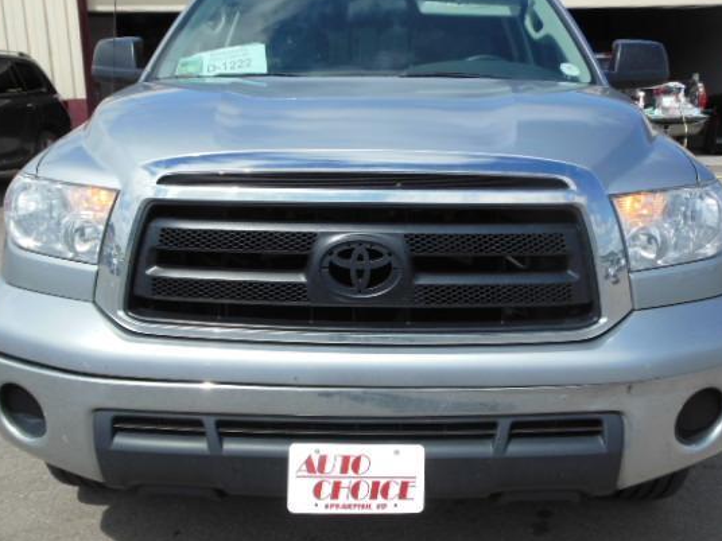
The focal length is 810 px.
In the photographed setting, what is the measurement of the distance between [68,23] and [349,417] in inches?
449

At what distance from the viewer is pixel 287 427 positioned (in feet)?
6.50

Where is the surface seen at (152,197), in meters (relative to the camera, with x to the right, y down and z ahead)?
(-0.51, -0.18, 1.99)

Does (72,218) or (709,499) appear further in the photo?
(709,499)

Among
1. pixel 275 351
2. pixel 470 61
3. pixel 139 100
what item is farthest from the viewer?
pixel 470 61

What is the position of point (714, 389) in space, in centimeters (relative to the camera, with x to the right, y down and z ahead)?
(91, 31, 208)

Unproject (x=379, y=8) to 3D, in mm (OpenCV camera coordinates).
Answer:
(76, -1097, 3387)

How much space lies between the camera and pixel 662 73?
3.54 metres

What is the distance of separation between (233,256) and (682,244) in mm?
1158

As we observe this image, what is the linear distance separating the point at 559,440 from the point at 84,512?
165 centimetres

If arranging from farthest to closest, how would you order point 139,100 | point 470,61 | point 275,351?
point 470,61 → point 139,100 → point 275,351

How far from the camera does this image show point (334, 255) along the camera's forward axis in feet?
6.42

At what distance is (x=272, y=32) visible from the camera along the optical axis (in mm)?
3298

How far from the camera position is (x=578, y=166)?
2.00 metres

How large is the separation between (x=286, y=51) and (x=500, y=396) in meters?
1.84

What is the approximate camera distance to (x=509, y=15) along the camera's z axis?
3.46 meters

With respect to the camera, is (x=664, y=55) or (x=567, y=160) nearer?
(x=567, y=160)

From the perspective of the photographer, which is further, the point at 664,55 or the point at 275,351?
the point at 664,55

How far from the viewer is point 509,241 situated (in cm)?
199

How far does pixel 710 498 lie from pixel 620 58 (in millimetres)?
1846

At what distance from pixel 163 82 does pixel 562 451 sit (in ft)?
6.39

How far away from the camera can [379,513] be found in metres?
2.05

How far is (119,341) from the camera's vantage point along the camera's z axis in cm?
199
